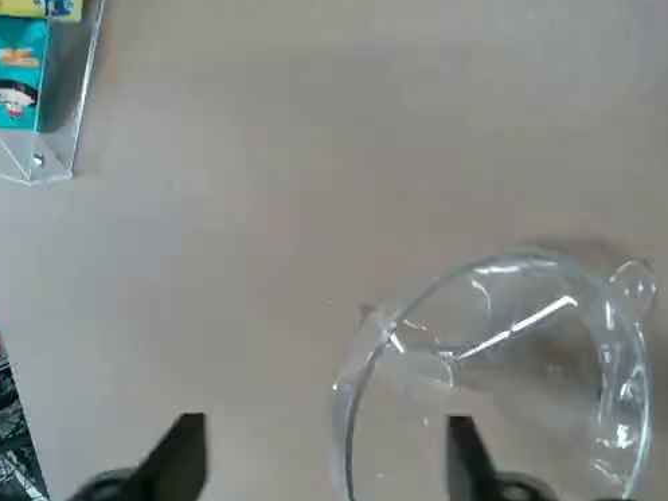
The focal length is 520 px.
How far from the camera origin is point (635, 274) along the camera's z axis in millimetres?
175

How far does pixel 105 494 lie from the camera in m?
0.102

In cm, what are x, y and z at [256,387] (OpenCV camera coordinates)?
(-5.0, 8.9, 34.0)

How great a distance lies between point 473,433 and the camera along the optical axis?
127 mm

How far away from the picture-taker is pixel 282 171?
0.268 m

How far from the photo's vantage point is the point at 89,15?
325mm

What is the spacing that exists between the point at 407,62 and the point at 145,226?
0.232m

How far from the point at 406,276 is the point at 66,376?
460 millimetres

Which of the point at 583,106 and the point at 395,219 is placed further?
the point at 395,219

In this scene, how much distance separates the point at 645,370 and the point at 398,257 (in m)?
0.108

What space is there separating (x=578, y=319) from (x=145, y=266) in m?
0.297

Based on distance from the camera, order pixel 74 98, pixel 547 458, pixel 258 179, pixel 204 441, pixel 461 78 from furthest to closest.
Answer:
pixel 74 98, pixel 258 179, pixel 547 458, pixel 461 78, pixel 204 441

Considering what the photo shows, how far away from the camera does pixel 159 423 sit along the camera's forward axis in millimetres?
445

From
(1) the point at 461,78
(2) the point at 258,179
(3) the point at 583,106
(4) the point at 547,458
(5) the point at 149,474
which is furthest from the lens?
(2) the point at 258,179

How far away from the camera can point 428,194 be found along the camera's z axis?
218 millimetres

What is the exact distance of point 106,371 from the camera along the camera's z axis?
18.96 inches

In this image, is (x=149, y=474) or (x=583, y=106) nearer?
(x=149, y=474)

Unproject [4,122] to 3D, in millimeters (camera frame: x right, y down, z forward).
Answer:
(-231, -89, 375)

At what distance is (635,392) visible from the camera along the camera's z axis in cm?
18.6

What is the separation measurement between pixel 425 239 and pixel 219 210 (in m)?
0.137

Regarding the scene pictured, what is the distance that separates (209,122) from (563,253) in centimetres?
19.9

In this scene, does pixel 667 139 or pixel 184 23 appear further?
pixel 184 23

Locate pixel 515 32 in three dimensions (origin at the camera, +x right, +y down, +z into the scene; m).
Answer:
(0.063, -0.075, 0.178)
